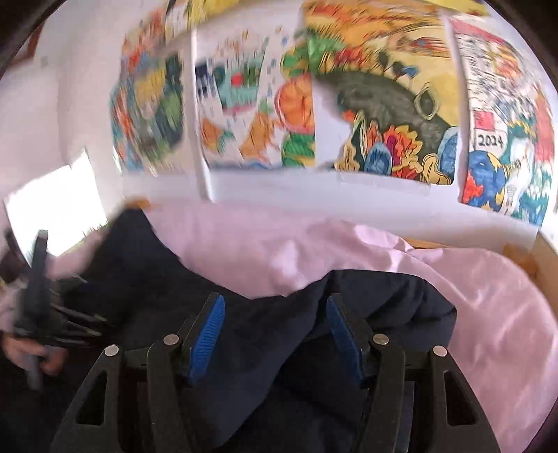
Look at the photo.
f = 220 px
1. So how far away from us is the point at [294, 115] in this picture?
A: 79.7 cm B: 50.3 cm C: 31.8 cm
C
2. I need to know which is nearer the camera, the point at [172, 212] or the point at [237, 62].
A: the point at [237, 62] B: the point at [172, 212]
A
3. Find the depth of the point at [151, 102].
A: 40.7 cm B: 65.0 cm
A
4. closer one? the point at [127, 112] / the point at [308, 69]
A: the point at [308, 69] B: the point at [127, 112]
A
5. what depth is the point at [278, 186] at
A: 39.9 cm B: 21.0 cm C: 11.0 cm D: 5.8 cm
A
